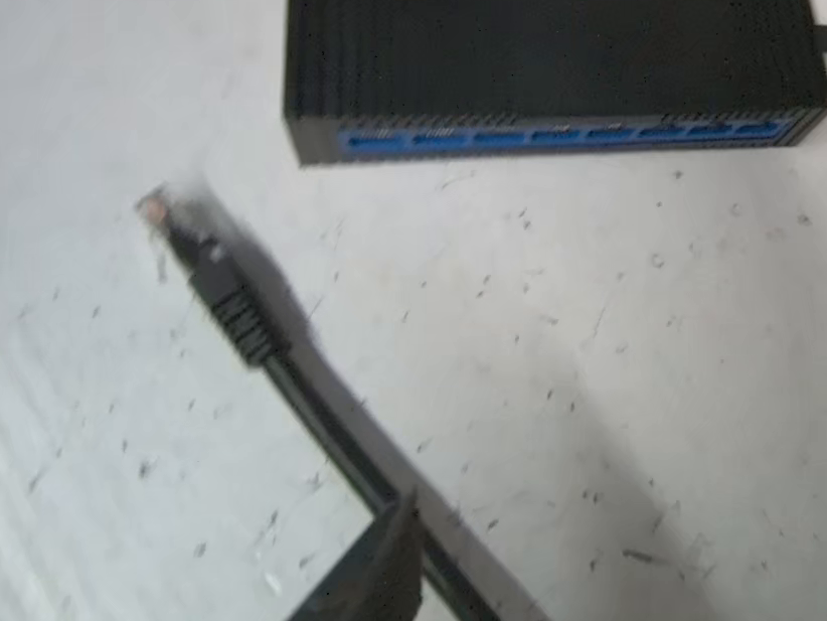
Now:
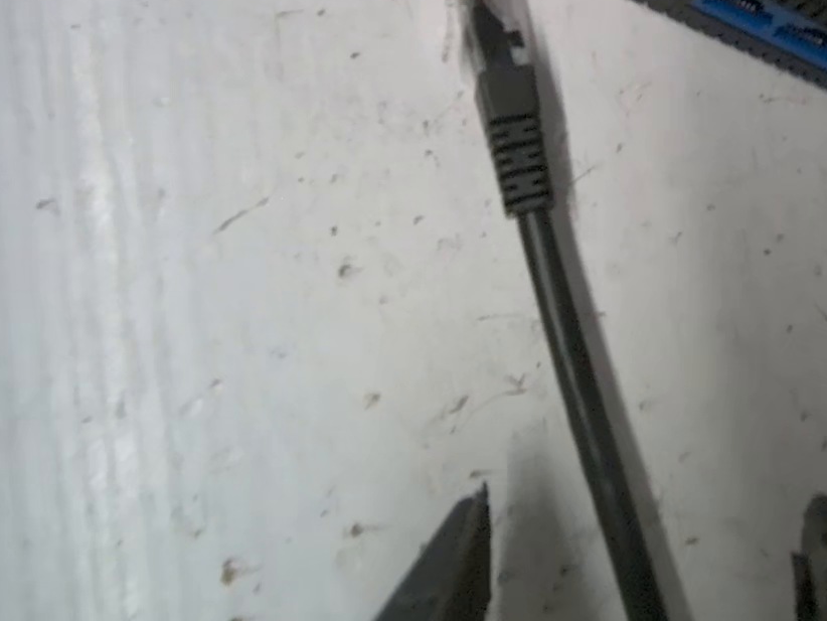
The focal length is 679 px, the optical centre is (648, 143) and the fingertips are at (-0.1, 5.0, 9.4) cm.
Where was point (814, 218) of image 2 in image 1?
[509, 253]
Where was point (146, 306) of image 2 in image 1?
out of view
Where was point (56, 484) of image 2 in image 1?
out of view
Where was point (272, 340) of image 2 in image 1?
[103, 547]
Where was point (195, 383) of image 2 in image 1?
[51, 610]
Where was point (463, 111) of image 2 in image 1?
[196, 310]
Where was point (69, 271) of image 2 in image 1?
out of view
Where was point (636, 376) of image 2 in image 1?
[407, 431]
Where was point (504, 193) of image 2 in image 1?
[243, 354]
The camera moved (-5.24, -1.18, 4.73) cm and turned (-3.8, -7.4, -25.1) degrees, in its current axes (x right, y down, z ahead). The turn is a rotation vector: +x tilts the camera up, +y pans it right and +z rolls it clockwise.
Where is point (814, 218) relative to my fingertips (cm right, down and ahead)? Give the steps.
In image 1: (509, 253)
Lens distortion: small
Without the rotation = (509, 253) rotated by (3.8, 7.4, 25.1) degrees = (574, 158)
Parallax in x = 574 - 814 = -240 px
Pixels from centre = 574 - 648 = -74 px
Depth = (focal length * move right - pixels from centre * move ahead) / parallax = (679 * (-5.24) - (-74) * 4.73) / (-240) = (-3557.96 - (-350.02)) / (-240) = -3207.94 / (-240) = 13.4 cm
Right of the camera = (x - centre x) * depth / focal length = (814 - 648) * 13.4 / 679 = 3.3 cm
Down from the camera = (y - centre y) * depth / focal length = (218 - 143) * 13.4 / 679 = 1.5 cm
From the fingertips = (right, down, depth) - fingertips = (3.3, 1.5, 13.4) - (-0.1, 5.0, 9.4) = (3.4, -3.5, 4.0) cm
Would closing now pinch that exact spot? no
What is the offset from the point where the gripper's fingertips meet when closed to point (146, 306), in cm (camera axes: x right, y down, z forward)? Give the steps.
In image 1: out of view, so can't triangulate
Depth by eye ≈ 10.2 cm
Right of the camera ≈ -7.6 cm
Down from the camera ≈ 2.3 cm
From the fingertips = (right, down, depth) - fingertips = (-7.6, 2.3, 10.2) - (-0.1, 5.0, 9.4) = (-7.5, -2.7, 0.8) cm
Would closing now pinch that exact spot? no
